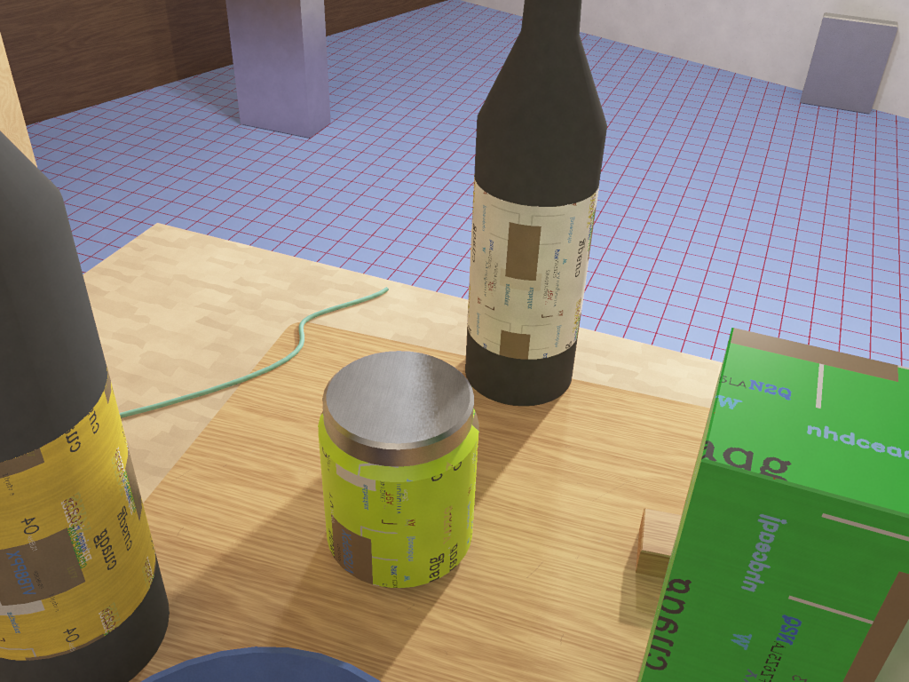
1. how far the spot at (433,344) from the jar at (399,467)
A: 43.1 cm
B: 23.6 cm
B
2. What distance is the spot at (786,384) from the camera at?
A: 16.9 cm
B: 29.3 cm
B
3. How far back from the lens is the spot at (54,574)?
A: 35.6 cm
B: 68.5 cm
A
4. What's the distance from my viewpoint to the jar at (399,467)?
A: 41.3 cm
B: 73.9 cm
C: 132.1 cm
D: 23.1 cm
A
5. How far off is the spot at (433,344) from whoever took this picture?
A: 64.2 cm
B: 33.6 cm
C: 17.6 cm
A
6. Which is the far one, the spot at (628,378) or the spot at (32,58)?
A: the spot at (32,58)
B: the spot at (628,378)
A
